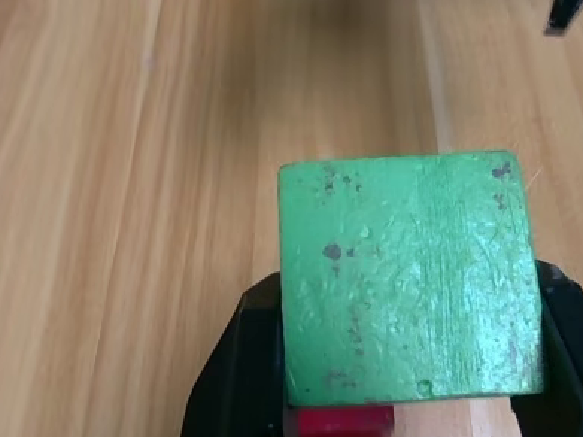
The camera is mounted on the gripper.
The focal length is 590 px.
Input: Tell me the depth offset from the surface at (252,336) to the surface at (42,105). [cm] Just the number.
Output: 19.3
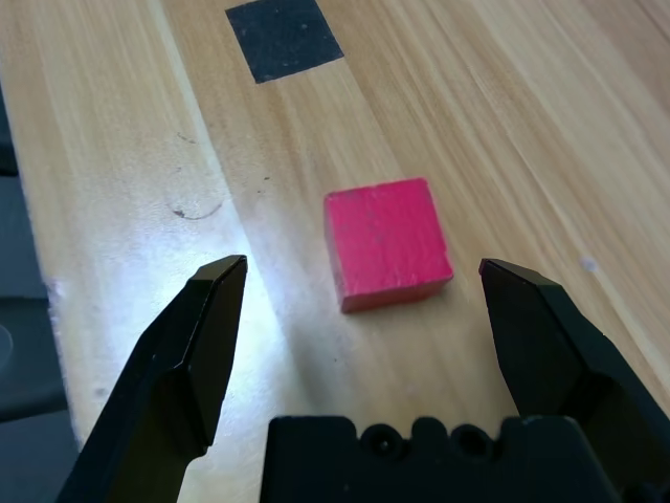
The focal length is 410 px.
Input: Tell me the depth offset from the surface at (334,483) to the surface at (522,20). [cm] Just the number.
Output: 17.4
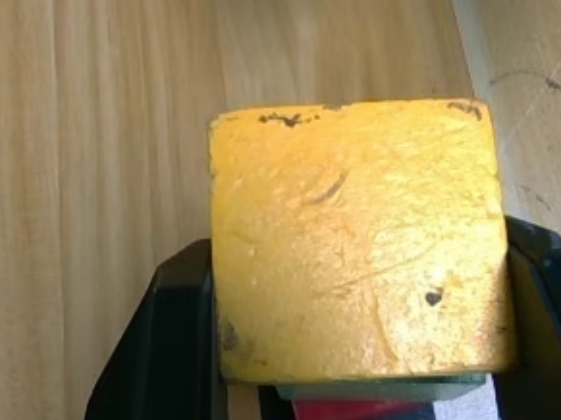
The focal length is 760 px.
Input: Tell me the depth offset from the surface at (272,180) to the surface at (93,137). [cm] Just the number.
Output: 14.4
